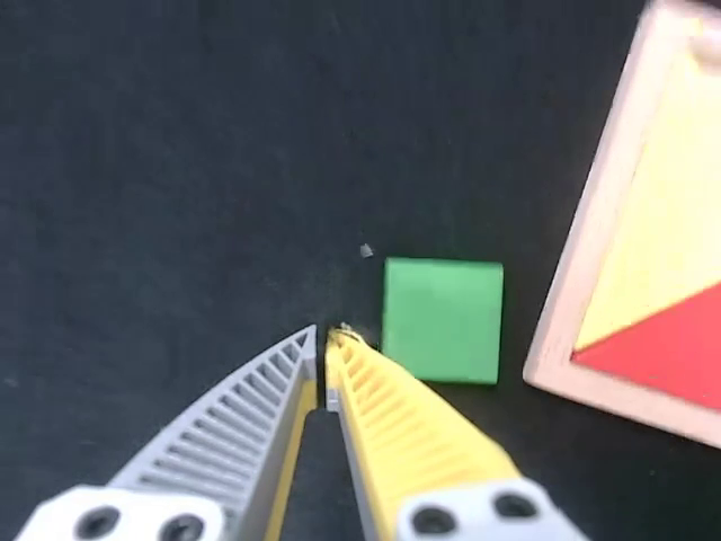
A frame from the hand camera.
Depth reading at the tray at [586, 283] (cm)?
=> Approximately 16.1 cm
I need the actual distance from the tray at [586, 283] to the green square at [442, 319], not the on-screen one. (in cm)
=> Approximately 4.8 cm
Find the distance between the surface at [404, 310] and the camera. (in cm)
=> Approximately 15.5 cm
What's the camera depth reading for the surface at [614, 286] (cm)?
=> Approximately 16.0 cm
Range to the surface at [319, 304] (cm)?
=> Approximately 16.5 cm
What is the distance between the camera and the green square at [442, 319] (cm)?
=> Approximately 15.5 cm
